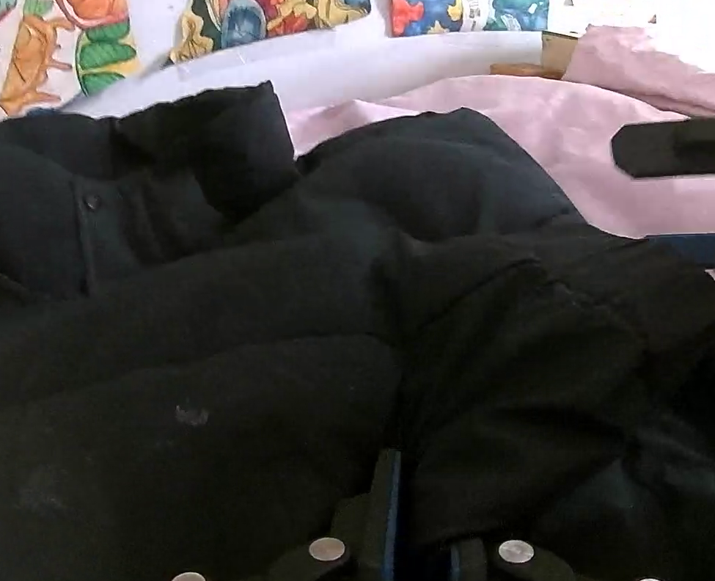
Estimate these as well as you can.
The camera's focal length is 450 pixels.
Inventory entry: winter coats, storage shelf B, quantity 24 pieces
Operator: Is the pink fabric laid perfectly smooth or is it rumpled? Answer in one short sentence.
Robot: The pink fabric is rumpled.
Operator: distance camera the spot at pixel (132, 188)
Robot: Roughly 26.1 centimeters.
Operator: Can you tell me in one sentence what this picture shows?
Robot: A dark padded garment lies over pink fabric, with colorful pictures in the background and parts of a gripper at the edges.
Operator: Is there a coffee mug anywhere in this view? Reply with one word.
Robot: No
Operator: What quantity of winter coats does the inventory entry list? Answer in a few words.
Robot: 24 pieces
